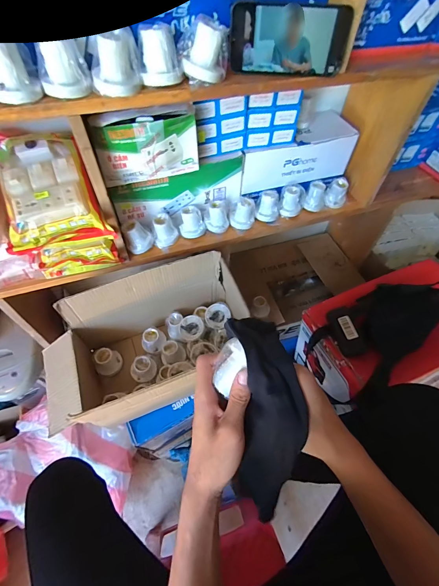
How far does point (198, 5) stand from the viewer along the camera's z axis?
37.7 centimetres

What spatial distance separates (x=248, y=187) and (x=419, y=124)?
0.504 meters

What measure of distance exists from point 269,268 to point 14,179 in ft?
2.484

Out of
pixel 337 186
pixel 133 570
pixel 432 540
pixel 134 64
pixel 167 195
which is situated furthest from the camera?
pixel 337 186

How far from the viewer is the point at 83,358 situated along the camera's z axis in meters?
0.576

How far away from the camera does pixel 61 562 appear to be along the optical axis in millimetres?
440

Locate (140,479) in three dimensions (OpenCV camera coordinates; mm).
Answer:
(-263, 618, 946)

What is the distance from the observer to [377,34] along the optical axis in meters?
0.474

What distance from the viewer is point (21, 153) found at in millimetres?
478

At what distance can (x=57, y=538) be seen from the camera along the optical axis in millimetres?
450

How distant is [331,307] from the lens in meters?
0.659

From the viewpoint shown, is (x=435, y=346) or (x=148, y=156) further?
(x=435, y=346)

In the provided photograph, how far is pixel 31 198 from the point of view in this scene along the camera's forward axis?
0.460 m

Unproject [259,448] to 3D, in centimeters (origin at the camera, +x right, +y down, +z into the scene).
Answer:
(4.2, 16.5, 30.2)

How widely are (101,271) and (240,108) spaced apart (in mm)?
412

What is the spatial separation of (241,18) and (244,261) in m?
0.565

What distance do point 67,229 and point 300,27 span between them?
1.496 ft

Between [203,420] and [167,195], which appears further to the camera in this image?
[167,195]

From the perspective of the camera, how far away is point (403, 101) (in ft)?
1.889

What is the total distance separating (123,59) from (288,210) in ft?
1.466

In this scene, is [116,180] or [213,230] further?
[213,230]

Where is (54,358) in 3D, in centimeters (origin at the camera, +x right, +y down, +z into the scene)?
(-33.1, 13.1, 57.1)

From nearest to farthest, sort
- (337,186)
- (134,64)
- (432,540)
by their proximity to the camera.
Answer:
(432,540)
(134,64)
(337,186)
